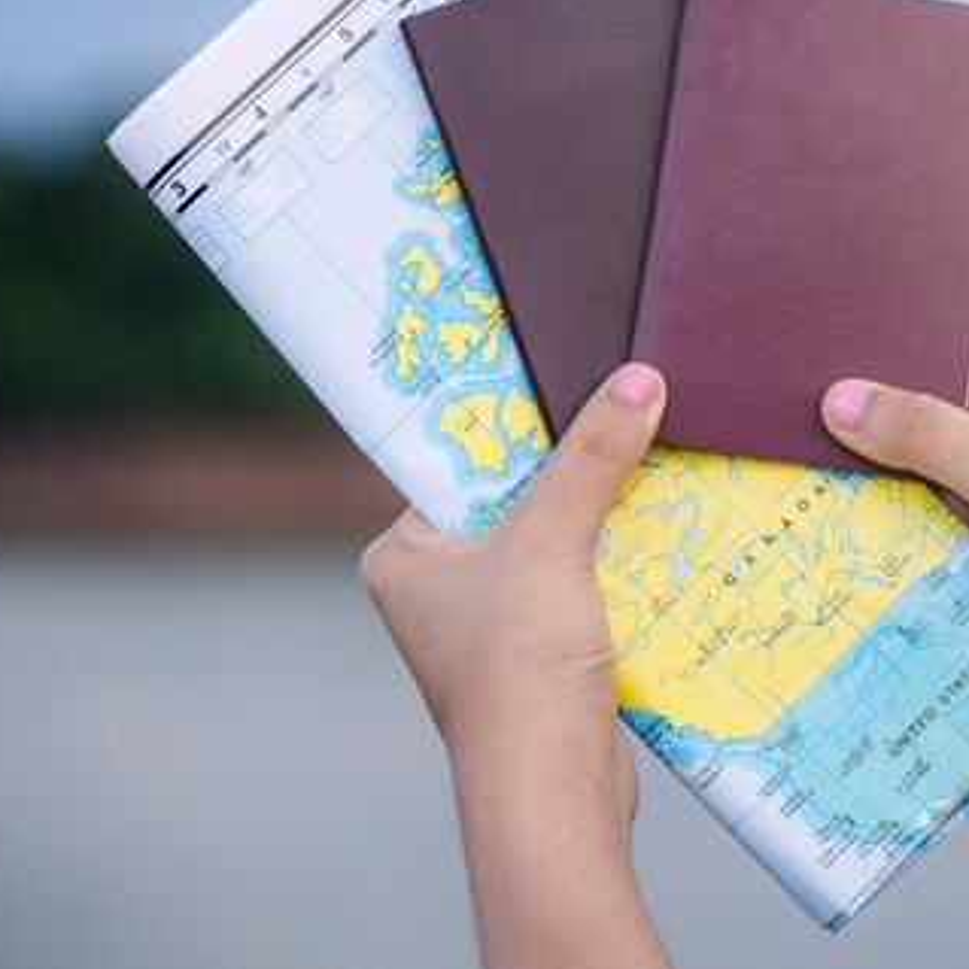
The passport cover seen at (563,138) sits 63.5 centimetres from the camera.
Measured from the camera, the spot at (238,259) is 63.2 centimetres away.
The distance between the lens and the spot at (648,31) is 63.8 centimetres.
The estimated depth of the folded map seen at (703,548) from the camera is 63.6 centimetres.
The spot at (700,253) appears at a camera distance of 62.9 centimetres.
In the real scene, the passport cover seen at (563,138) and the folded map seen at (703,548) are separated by 11.1 centimetres, point to point.
